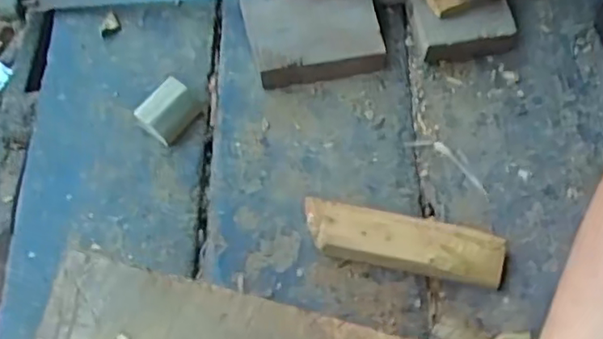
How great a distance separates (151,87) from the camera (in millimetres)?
683

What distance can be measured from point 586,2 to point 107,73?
588 millimetres

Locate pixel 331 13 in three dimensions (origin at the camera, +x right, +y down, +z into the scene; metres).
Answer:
(0.034, -0.173, 0.681)

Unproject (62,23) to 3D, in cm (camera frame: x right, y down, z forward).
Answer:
(-28.1, -17.3, 72.4)

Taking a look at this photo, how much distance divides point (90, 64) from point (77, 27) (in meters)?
0.053

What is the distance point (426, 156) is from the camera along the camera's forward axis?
26.00 inches

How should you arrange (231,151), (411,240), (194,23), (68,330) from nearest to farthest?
(68,330)
(411,240)
(231,151)
(194,23)

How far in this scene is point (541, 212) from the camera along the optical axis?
0.636 m

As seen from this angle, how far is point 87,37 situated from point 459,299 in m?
0.503

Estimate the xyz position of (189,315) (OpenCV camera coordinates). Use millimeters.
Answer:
(-78, 101, 428)

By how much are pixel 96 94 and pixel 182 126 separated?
0.365 ft

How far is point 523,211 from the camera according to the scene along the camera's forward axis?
0.636m

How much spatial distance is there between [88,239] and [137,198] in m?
0.062

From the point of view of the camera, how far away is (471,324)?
0.592 metres

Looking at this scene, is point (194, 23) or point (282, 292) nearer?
point (282, 292)

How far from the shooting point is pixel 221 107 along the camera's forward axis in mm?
685

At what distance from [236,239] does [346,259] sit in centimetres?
11.2

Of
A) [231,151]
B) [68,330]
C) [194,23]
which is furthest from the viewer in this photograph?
[194,23]

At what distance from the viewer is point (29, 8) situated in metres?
0.726

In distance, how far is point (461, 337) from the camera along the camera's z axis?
571 mm

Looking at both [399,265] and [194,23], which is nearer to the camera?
[399,265]

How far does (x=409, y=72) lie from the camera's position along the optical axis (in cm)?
70.9
